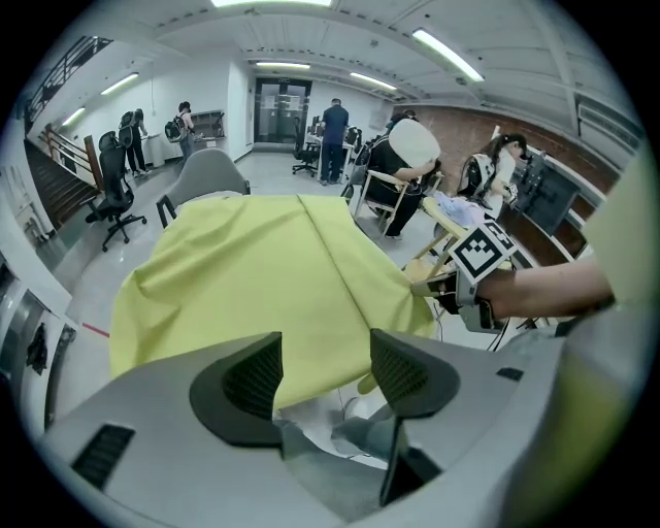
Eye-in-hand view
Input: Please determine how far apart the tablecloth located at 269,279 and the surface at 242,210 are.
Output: about 30.7 cm
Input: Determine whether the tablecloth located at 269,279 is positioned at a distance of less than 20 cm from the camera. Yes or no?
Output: no
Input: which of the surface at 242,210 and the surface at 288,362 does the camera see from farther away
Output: the surface at 242,210
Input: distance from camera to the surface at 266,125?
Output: about 423.5 cm
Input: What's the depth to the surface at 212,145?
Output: about 225.8 cm
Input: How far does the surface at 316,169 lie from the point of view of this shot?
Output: about 313.3 cm
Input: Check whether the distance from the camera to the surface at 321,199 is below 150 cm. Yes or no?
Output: yes
